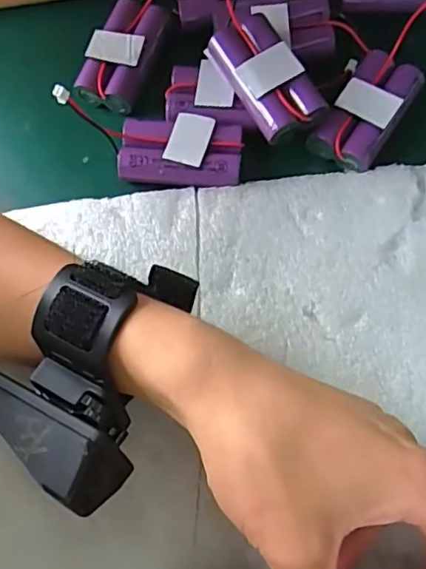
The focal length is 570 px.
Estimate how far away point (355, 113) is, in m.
0.299
